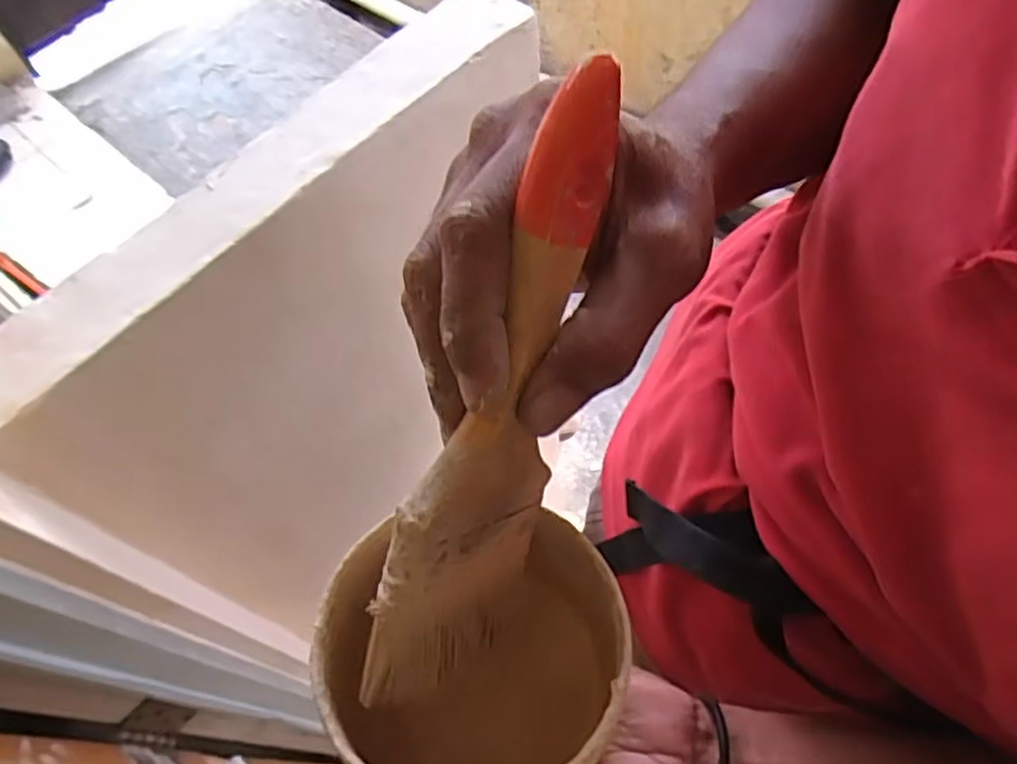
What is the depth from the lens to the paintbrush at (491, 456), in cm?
22.1
